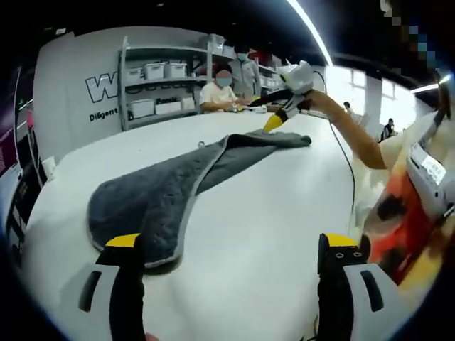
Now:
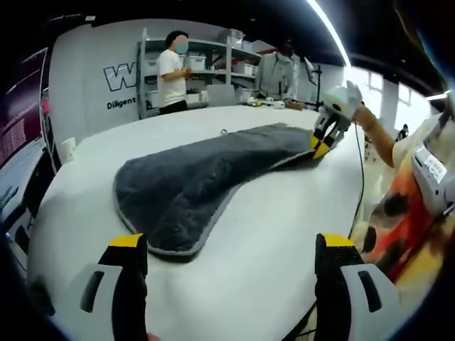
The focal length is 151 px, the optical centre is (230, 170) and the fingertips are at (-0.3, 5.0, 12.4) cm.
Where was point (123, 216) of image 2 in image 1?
[95, 244]
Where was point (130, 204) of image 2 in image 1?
[103, 231]
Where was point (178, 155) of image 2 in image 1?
[151, 175]
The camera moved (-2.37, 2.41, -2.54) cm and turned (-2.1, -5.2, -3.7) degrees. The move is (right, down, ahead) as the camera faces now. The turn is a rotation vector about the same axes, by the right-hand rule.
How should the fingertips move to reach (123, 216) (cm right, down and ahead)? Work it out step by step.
Same point in image 1: (95, 244)
Lens distortion: too large to triangulate
Depth by eye ~ 17.1 cm
Right of the camera ~ -15.6 cm
Down from the camera ~ 6.7 cm
From the fingertips = (right, down, depth) - fingertips = (-15.6, 6.7, 17.1) - (-0.3, 5.0, 12.4) = (-15.3, 1.7, 4.7) cm
Between the fingers? no
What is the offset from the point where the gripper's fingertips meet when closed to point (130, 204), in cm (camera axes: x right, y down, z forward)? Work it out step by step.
Same point in image 1: (103, 231)
Lens distortion: too large to triangulate
Depth by eye ~ 18.9 cm
Right of the camera ~ -15.3 cm
Down from the camera ~ 5.2 cm
From the fingertips = (right, down, depth) - fingertips = (-15.3, 5.2, 18.9) - (-0.3, 5.0, 12.4) = (-15.0, 0.2, 6.5) cm
Between the fingers? no
